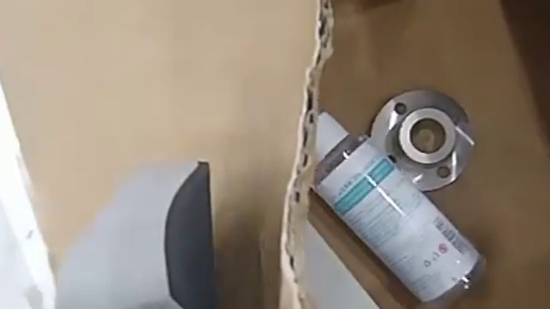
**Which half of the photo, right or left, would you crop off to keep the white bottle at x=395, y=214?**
Left

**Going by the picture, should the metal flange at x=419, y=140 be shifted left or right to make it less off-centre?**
Left

